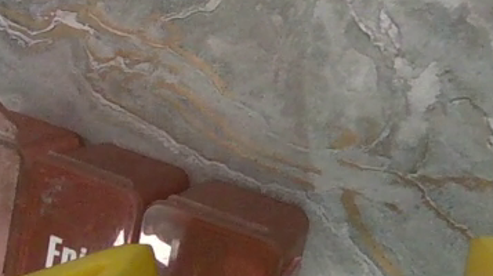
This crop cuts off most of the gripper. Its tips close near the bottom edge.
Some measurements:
<question>The gripper must shift which way to line up with the red-brown pill box seen at (14, 189), left or right?</question>
<answer>left</answer>
<question>Robot, how far forward along the approach axis is the red-brown pill box seen at (14, 189) from your fingertips (centimetres)? No need to be exact.</question>
<answer>2</answer>
